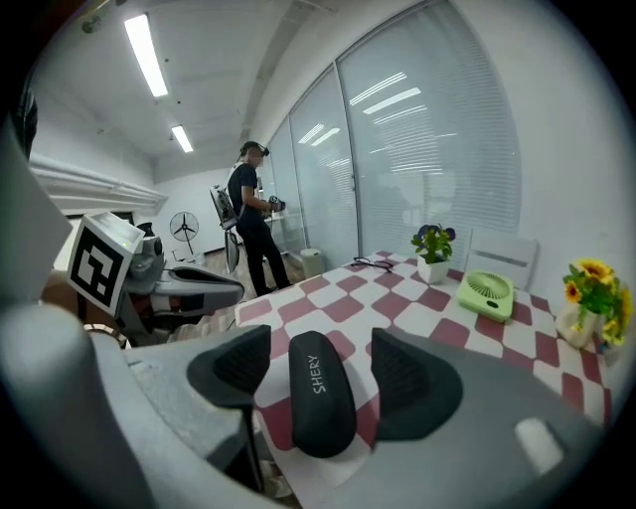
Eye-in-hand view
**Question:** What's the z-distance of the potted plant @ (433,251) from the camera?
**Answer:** approx. 0.31 meters

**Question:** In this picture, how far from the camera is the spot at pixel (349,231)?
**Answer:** approx. 1.40 meters

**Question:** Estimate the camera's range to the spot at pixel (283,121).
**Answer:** approx. 1.78 meters

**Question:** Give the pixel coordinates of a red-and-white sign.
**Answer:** No red-and-white sign in view, so I can't say.

